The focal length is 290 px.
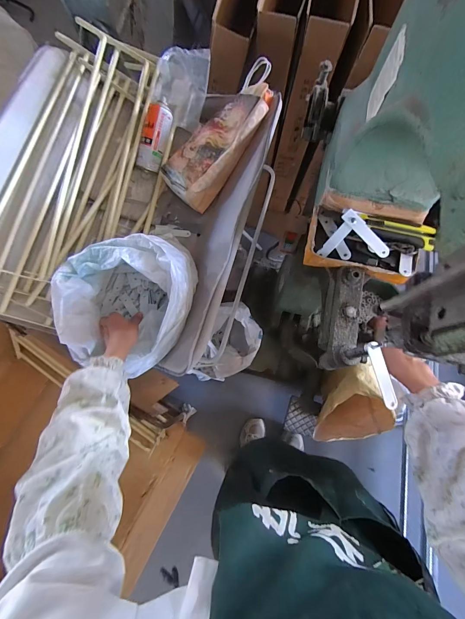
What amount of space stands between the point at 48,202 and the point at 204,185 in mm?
392

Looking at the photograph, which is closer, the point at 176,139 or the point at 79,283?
the point at 79,283

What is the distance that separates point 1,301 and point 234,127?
26.82 inches

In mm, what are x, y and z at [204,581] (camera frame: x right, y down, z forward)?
(-22, 207, 218)

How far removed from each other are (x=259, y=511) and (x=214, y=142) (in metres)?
0.74

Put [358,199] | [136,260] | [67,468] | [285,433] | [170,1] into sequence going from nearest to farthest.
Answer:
[67,468] < [358,199] < [136,260] < [285,433] < [170,1]

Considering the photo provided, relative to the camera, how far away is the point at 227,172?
0.73m

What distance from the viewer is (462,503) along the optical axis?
0.33 meters

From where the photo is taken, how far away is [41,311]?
0.71 metres

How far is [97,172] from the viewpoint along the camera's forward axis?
77.8 centimetres

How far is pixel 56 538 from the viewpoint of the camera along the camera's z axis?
246mm

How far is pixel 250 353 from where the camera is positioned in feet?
3.85

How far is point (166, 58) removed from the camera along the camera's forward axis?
2.459ft

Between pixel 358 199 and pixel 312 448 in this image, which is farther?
pixel 312 448

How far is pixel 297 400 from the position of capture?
123.3 cm

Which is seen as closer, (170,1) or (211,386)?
(211,386)

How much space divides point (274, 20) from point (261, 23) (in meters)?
0.04

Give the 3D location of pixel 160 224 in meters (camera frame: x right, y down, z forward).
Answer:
(-0.195, -0.230, 0.772)

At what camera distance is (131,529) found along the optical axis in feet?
3.52

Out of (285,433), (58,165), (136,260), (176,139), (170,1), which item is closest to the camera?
(136,260)

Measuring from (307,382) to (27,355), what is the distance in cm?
117.1

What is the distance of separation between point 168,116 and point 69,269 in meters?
0.49

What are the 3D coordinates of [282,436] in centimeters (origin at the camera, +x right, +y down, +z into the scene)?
(21.9, 55.1, 124.5)
